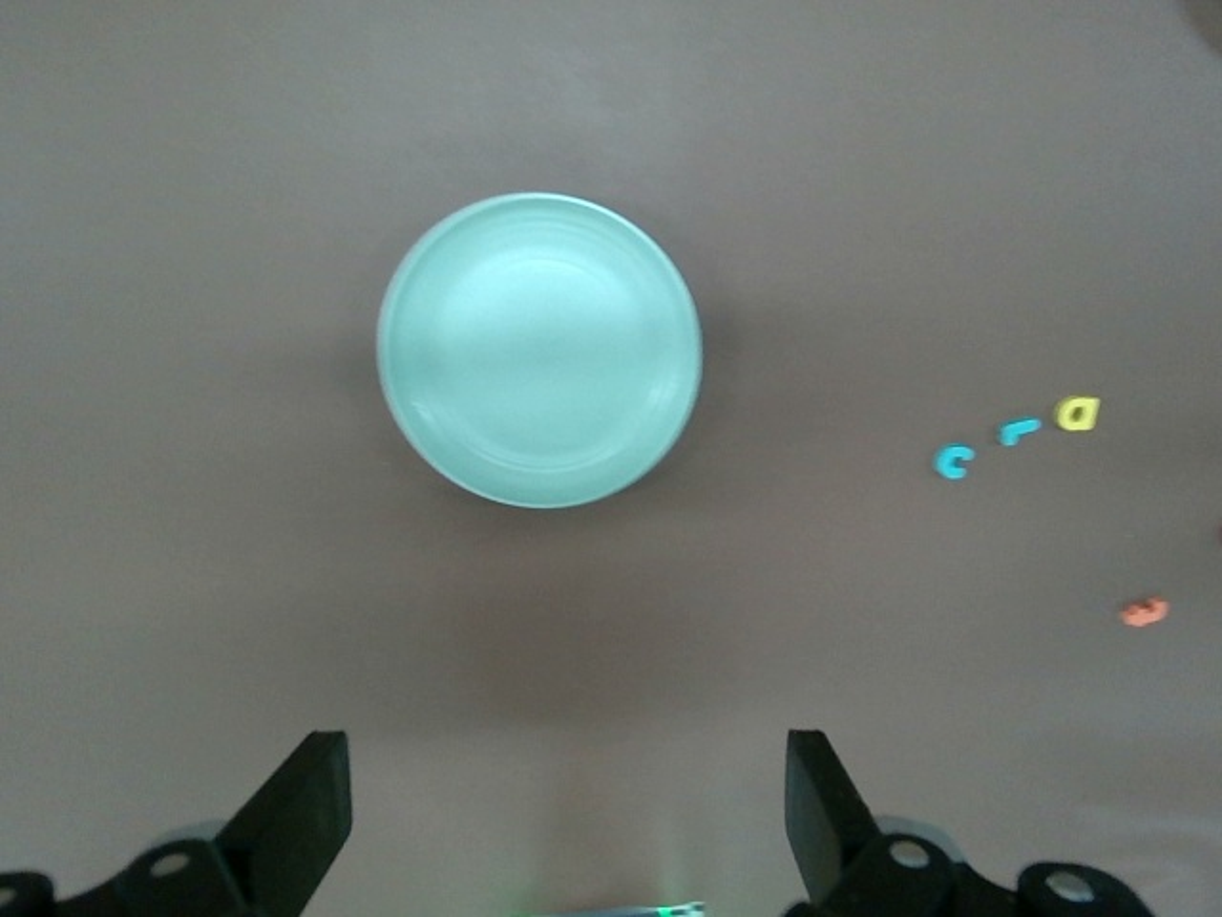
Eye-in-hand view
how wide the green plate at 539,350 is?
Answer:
About 19.9 cm, judging by the image.
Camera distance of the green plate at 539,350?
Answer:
Close to 47.6 cm.
